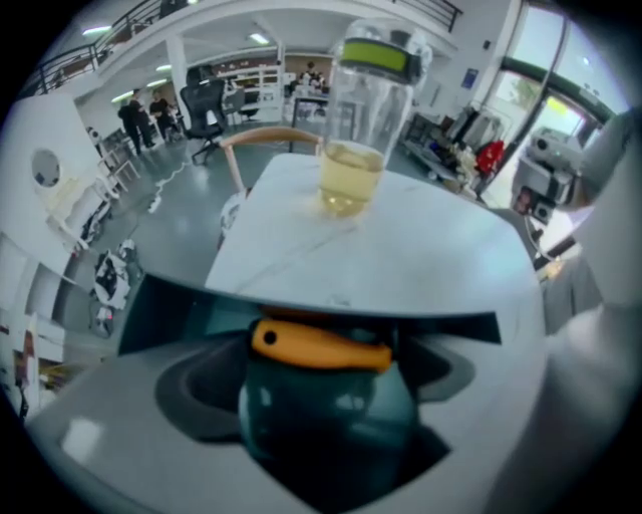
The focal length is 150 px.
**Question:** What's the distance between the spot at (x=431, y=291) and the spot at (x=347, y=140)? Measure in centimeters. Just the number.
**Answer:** 16.5

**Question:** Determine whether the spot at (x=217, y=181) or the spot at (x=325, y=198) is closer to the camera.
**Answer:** spot at (x=325, y=198)

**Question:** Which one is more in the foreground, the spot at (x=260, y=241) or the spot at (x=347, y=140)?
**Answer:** spot at (x=347, y=140)

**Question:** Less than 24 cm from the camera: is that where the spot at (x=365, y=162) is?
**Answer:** yes

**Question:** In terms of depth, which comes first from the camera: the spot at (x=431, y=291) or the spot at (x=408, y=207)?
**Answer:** spot at (x=431, y=291)

